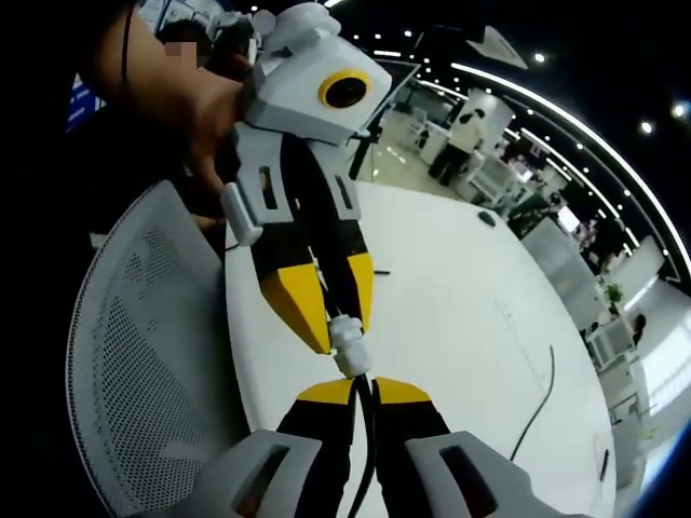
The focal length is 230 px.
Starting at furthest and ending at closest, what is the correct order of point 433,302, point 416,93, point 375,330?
point 416,93
point 433,302
point 375,330

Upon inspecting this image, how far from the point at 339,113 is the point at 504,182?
2.842m

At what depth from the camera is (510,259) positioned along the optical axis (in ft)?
2.350

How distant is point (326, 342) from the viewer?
10.9 cm

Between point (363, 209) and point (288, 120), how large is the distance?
0.451 meters

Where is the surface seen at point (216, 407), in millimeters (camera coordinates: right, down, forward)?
(-159, 159, 189)

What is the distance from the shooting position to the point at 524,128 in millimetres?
3848

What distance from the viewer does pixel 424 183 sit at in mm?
2931

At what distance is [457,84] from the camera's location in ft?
12.851

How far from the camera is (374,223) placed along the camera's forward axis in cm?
52.3

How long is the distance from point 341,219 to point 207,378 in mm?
239

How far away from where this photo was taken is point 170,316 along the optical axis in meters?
0.188

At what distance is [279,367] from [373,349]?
0.440ft

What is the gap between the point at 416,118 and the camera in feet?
11.491

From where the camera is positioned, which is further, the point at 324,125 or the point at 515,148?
the point at 515,148

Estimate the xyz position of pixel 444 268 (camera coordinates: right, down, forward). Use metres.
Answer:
(0.208, 0.000, 0.508)

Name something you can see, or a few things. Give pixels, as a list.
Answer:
- cable gland [348,341]
- chair [139,357]

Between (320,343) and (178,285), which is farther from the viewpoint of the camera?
(178,285)
